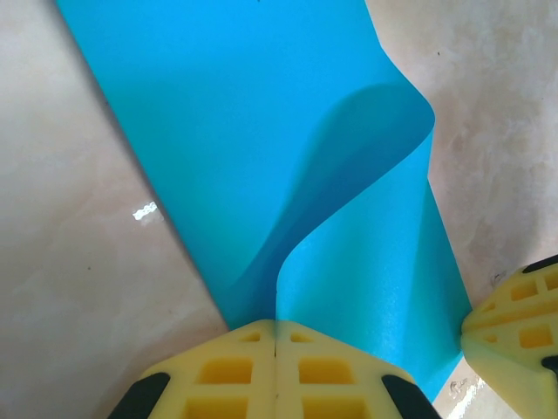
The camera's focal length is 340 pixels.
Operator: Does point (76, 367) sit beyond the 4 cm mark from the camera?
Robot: Yes.
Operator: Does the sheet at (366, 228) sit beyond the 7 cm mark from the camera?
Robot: Yes.
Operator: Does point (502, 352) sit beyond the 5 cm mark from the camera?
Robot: Yes.
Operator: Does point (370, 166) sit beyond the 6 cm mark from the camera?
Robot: Yes.
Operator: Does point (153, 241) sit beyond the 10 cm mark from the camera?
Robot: No.
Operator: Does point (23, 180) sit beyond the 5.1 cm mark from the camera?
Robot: Yes.
